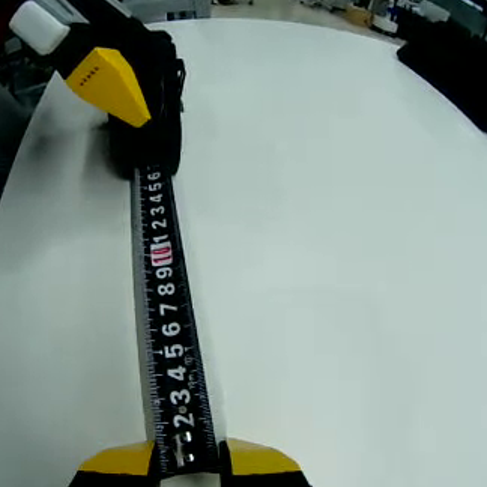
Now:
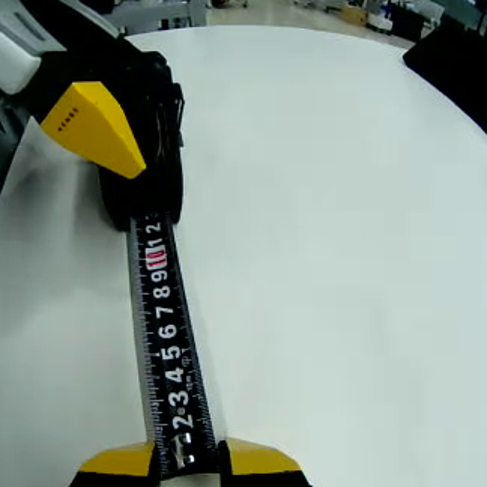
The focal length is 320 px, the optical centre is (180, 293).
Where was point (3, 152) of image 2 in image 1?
[19, 121]
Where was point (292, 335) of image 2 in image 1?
[279, 274]
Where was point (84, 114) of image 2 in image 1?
[103, 72]
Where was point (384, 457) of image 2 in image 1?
[369, 392]
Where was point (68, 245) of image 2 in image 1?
[79, 197]
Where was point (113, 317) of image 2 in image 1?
[118, 254]
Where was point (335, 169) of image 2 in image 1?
[324, 143]
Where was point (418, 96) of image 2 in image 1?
[410, 89]
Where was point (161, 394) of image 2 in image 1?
moved
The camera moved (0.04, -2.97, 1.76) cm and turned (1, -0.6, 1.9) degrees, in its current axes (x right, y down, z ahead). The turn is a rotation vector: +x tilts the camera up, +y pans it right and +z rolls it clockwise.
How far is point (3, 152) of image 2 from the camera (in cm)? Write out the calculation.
Same point in image 1: (19, 121)
Lens distortion: too large to triangulate
Depth ≈ 23.9 cm
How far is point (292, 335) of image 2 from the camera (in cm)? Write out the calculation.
Same point in image 1: (279, 274)
Lens distortion: too large to triangulate
Depth ≈ 14.6 cm
